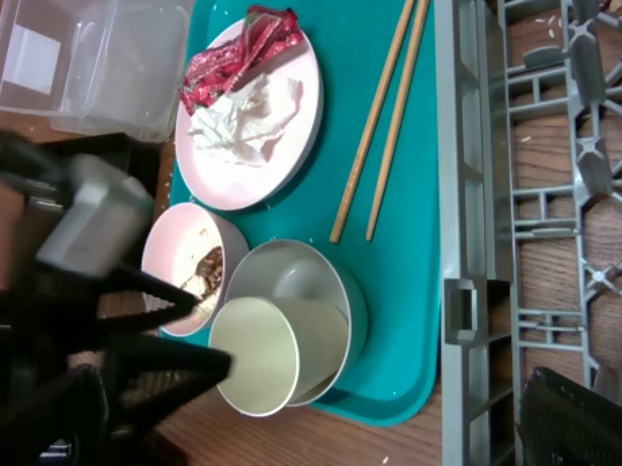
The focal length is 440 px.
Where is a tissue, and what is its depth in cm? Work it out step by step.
Pixel: (238, 127)
Edge pixels: (232, 163), (253, 80)
Size in pixels = sqrt((253 - 232)**2 + (163 - 80)**2) = 86 px
Real size ~ 7.9 cm
Depth = focal length * real size / size in pixels = 440 * 7.9 / 86 = 40.4 cm
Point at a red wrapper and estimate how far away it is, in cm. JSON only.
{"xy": [271, 34], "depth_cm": 37.8}
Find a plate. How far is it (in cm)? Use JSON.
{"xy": [229, 185], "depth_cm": 42.5}
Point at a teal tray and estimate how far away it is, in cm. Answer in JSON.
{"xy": [349, 15], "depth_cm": 37.1}
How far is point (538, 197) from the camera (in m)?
0.264
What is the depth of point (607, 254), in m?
0.244
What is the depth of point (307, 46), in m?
0.374
